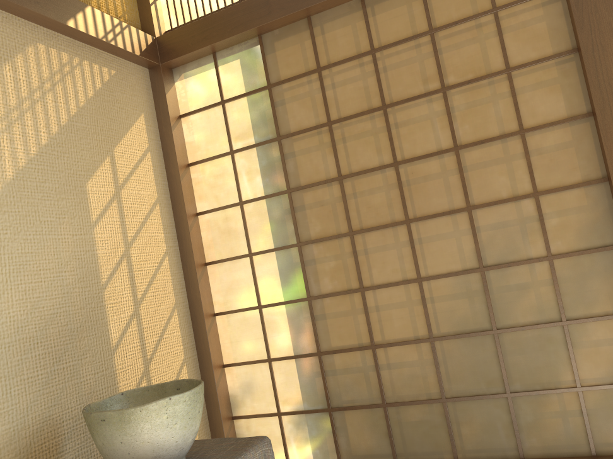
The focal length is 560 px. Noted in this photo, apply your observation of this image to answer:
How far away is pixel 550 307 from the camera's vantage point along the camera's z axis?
2.14 meters

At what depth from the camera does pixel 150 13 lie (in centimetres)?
276

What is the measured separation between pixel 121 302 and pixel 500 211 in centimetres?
156

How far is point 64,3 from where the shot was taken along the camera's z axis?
87.2 inches

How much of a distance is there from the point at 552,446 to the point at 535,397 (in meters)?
0.19

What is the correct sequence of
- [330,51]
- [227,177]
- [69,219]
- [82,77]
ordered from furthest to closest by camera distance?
[227,177], [330,51], [82,77], [69,219]

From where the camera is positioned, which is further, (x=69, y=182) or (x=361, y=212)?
(x=361, y=212)

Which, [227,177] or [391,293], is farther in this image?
[227,177]

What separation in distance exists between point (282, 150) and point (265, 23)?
57 centimetres

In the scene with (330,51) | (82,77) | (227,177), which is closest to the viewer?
(82,77)

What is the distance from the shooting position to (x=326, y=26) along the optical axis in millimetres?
2489

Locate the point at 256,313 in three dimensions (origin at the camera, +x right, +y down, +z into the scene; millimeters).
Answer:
(-236, 395, 2634)

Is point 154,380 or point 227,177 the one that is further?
point 227,177

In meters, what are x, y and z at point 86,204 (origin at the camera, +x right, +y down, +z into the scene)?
(-0.86, -0.10, 2.20)

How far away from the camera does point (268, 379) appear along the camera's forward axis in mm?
2610

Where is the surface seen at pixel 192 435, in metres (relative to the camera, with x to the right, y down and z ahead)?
(-0.33, 0.61, 1.65)

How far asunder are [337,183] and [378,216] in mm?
240

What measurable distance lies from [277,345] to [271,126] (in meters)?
1.02

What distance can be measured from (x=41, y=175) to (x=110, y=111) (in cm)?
53

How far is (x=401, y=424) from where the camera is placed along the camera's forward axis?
7.76 feet

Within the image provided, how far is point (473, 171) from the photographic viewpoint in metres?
2.25

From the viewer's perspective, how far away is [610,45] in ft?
6.47

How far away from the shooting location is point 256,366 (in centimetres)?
264
